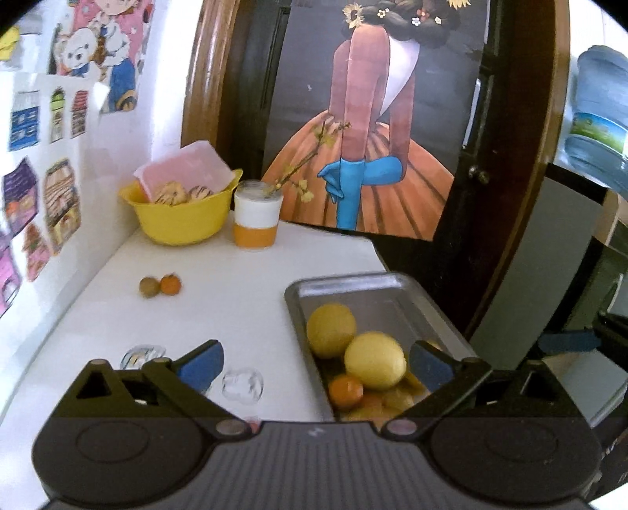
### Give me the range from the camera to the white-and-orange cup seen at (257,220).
46.9cm

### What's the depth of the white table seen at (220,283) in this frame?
40.3cm

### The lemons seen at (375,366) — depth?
26.4cm

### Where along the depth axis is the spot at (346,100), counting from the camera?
69.6cm

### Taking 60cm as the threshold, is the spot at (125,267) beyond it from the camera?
no

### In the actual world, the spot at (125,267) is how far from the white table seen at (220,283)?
16.3cm

